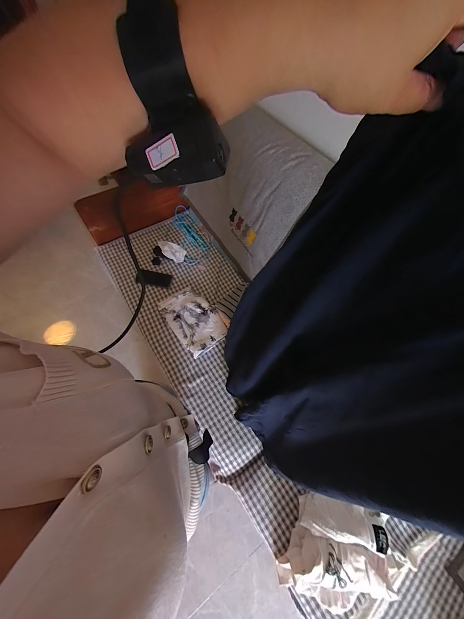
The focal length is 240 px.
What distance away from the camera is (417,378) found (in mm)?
224

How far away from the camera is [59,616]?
0.132 metres

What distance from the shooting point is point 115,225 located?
1.183 meters

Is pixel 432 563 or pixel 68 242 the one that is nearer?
pixel 432 563

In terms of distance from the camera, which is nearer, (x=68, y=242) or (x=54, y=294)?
(x=54, y=294)

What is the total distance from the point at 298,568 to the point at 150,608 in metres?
0.775

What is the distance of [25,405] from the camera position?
16.6 cm

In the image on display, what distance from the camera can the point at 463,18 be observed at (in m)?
0.123

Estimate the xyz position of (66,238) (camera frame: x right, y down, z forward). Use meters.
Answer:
(-1.231, -0.531, 1.757)

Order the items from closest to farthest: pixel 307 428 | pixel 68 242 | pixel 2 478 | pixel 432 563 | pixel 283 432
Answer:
pixel 2 478, pixel 307 428, pixel 283 432, pixel 432 563, pixel 68 242

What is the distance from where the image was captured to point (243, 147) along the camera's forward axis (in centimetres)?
86.7

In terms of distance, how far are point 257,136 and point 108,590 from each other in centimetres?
102.8

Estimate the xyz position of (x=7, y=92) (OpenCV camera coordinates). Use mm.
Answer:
(-144, -139, 151)

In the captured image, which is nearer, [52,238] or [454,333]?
[454,333]

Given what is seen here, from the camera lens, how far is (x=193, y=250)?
1.242 meters

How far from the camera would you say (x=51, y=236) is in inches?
66.67

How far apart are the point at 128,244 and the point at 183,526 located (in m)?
1.251

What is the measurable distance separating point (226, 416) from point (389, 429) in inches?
27.92

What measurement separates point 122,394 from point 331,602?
0.968 meters

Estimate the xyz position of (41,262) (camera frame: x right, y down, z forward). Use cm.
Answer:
(-138.0, -33.9, 170.8)

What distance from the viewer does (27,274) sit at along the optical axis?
1.726 m

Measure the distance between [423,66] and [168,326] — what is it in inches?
39.15

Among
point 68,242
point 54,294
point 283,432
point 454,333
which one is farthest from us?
point 68,242
